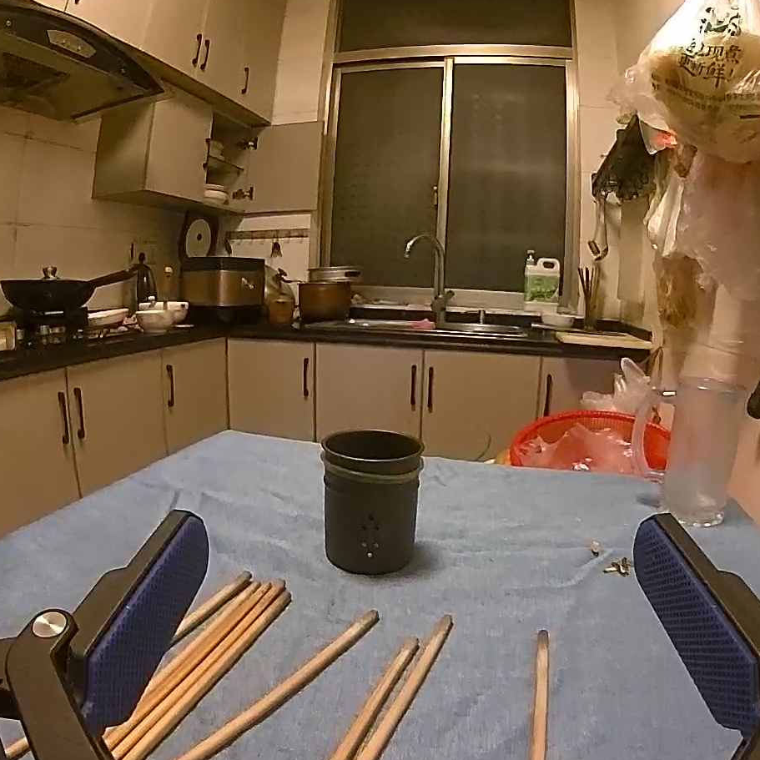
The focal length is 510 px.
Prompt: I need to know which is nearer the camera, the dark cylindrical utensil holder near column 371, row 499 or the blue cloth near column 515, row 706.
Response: blue cloth

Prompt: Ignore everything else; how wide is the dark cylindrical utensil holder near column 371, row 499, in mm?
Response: 73

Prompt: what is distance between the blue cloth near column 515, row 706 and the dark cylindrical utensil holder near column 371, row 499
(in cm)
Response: 18.4

